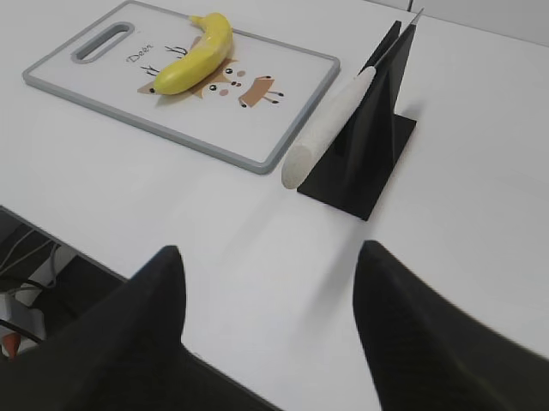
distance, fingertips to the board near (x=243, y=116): 39 cm
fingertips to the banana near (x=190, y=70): 43 cm
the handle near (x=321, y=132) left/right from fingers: right: 3 cm
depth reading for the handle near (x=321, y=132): 27 cm
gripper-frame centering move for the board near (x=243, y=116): left: 3 cm; down: 5 cm
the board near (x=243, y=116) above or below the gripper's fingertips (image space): above
